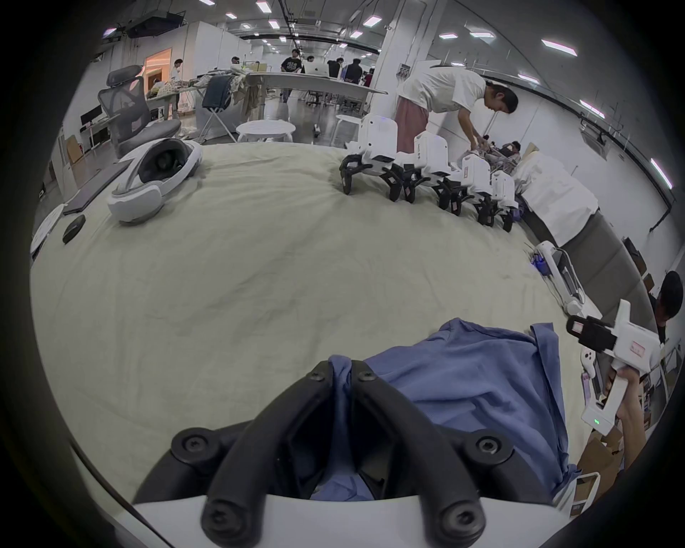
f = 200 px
Seen from the camera, pixel (x=369, y=123) lies at a depth of 38.1 cm.
The estimated distance from pixel (x=349, y=108) to pixel (x=423, y=298) is 621.5 cm.
The distance between the lens and pixel (x=474, y=356) is 20.3 cm.
The straight-line distance between pixel (x=474, y=356) and pixel (x=214, y=120) is 242.7 cm.
The distance from pixel (x=177, y=170) to pixel (x=343, y=143) is 222.9 cm.
How much farther pixel (x=214, y=120) is than pixel (x=423, y=298) from the camera: 103.9 cm.
In this photo, of pixel (x=177, y=170) and pixel (x=343, y=143), the more distant one is pixel (x=343, y=143).
